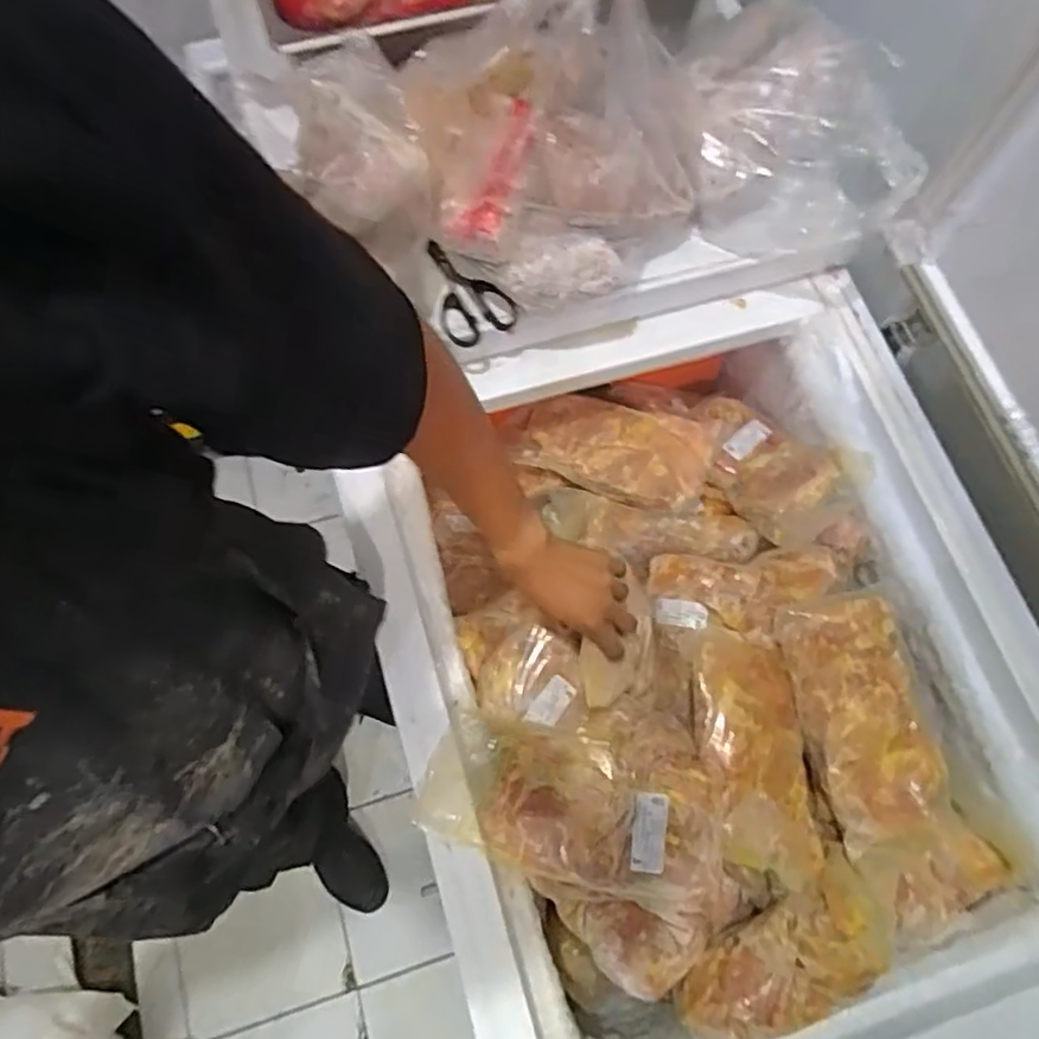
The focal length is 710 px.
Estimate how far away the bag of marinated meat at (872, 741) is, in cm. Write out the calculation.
Endpoints: (819, 602), (901, 836)
True size ≈ 26.6 cm
Size in the image = sqrt((901 - 819)^2 + (836 - 602)^2) = 248 px
Depth = focal length * true size / size in the image = 710 * 26.6 / 248 = 76.2 cm
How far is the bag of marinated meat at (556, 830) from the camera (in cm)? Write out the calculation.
Endpoints: (417, 798), (730, 874)
True size ≈ 32.0 cm
Size in the image = sqrt((730 - 417)^2 + (874 - 798)^2) = 322 px
Depth = focal length * true size / size in the image = 710 * 32.0 / 322 = 70.6 cm
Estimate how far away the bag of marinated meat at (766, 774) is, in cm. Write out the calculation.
Endpoints: (722, 628), (780, 888)
True size ≈ 28.6 cm
Size in the image = sqrt((780 - 722)^2 + (888 - 628)^2) = 266 px
Depth = focal length * true size / size in the image = 710 * 28.6 / 266 = 76.3 cm
